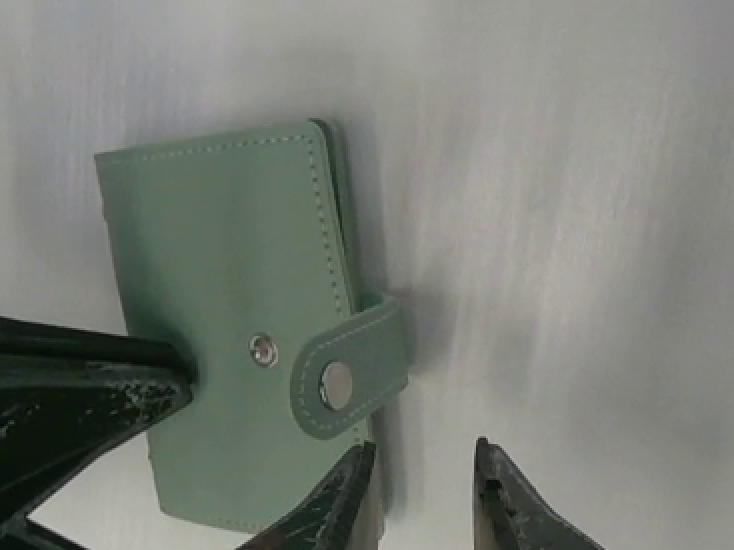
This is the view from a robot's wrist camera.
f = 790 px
Do you think the surface at <23, 309> or the surface at <459, 547> is closer to the camera?
the surface at <459, 547>
Of the two, the surface at <145, 339> and the surface at <555, 313>, which one is farther back?
the surface at <145, 339>
please estimate depth for the surface at <373, 183>
18.9 cm
Checking: how far is the surface at <275, 317> from my camera right now?
19.3 cm
From where this photo was taken, how far away is the surface at <395, 37>?
18.2 cm
How far off is the surface at <275, 317> from the surface at <459, 547>?
7.3 cm
